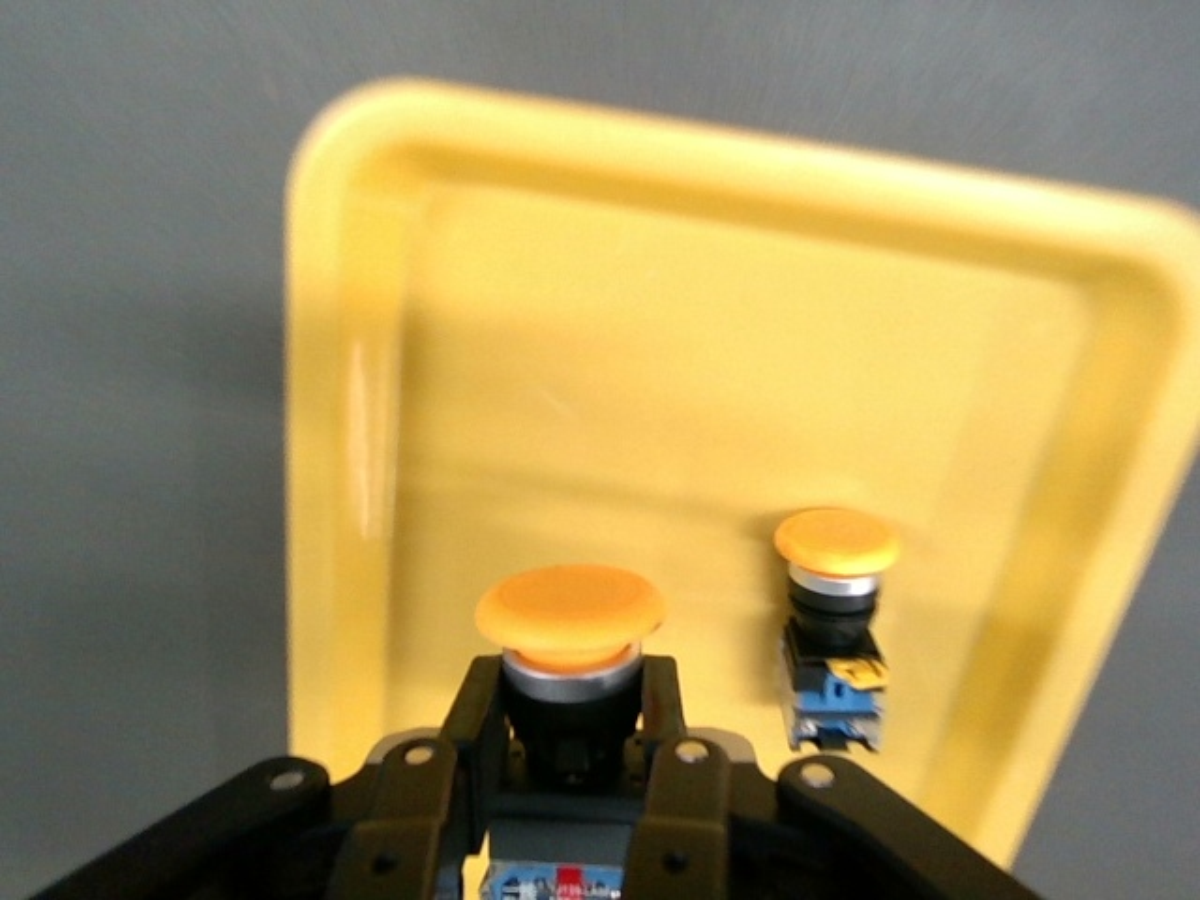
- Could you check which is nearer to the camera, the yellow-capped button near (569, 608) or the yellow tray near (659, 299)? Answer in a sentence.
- The nearer to the camera, of the yellow-capped button near (569, 608) and the yellow tray near (659, 299), is the yellow-capped button.
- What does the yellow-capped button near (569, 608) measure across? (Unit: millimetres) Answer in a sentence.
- The width across the yellow-capped button near (569, 608) works out to 39 mm.
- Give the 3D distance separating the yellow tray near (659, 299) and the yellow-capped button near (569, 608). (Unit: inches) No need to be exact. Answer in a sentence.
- Measured point to point, the yellow tray near (659, 299) and the yellow-capped button near (569, 608) are 5 in apart.
